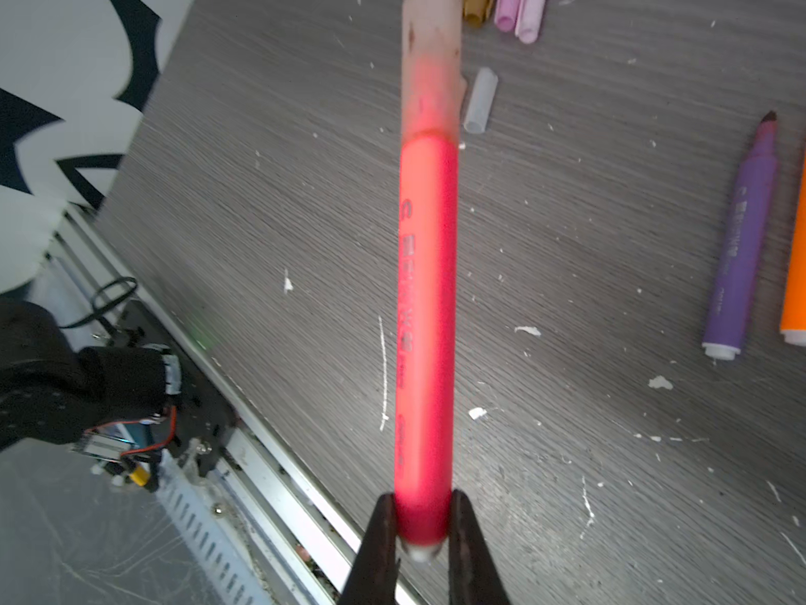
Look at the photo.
The distance separating the pale pinkish translucent pen cap located at (524,20) and the purple pen located at (757,170) is roughly 16.6 centimetres.
Seen from the camera, of the purple pen located at (757,170) and the pale pinkish translucent pen cap located at (524,20) the further one is the pale pinkish translucent pen cap.
Based on the photo, the length of the purple pen located at (757,170) is estimated at 12.4 centimetres.
